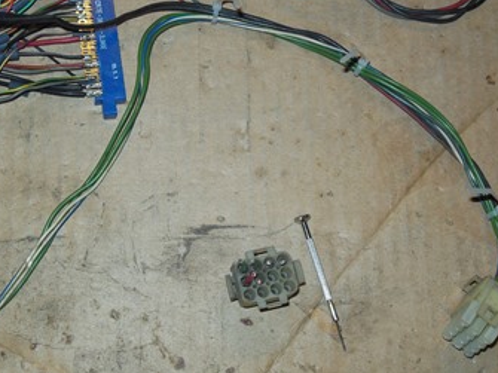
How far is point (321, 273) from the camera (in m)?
0.41
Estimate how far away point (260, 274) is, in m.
0.39
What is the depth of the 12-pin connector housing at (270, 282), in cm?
40.5
